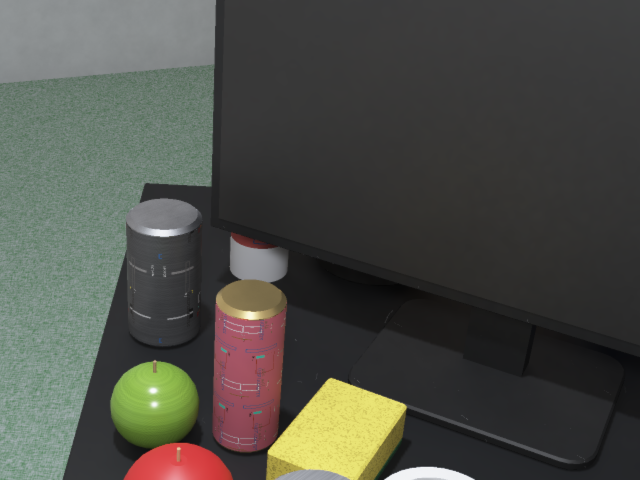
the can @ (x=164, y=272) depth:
87.6cm
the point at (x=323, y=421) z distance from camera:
78.4cm
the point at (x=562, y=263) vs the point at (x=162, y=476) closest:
The point at (x=162, y=476)
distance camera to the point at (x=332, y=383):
82.7cm
